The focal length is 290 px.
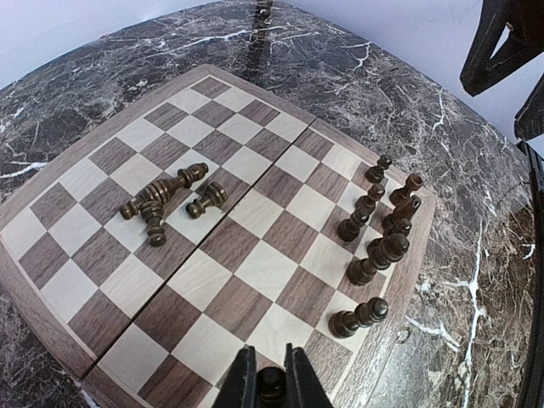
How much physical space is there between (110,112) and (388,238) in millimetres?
281

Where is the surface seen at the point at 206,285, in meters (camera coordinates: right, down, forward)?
(-0.035, 0.047, 0.167)

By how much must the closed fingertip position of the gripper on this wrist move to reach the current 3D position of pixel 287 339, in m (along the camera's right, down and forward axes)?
(0.011, 0.024, 0.065)

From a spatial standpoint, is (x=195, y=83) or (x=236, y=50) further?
(x=236, y=50)

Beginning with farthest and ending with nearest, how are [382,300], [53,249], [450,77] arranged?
[450,77]
[53,249]
[382,300]

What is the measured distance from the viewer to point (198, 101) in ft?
0.846

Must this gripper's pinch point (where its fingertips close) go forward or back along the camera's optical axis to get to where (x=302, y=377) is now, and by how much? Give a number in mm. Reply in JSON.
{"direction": "back", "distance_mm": 22}

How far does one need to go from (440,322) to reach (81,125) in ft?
1.265

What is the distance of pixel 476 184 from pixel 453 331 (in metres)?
0.217

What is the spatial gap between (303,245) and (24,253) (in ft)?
0.634

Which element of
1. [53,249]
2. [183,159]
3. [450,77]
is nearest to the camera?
[53,249]

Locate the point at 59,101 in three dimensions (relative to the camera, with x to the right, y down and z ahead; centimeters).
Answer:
(-23.6, -11.9, 26.4)

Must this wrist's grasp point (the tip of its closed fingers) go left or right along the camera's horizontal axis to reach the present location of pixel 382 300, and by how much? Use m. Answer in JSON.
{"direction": "right", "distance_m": 0.056}

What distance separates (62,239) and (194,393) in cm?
12.8

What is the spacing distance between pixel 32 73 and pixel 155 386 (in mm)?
413

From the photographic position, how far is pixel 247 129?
0.811 ft

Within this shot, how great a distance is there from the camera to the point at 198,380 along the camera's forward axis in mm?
135

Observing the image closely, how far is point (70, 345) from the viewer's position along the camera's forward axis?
127 millimetres

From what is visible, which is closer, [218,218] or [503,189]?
[218,218]

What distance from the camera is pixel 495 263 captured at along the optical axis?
252 mm

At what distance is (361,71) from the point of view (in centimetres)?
41.6

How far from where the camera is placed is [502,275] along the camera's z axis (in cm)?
24.5

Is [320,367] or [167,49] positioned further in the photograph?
[167,49]

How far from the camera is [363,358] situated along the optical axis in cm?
15.8

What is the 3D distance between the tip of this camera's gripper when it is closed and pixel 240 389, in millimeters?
29

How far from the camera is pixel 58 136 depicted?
23.7 cm

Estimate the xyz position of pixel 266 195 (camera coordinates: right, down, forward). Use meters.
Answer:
(0.001, -0.007, 0.211)
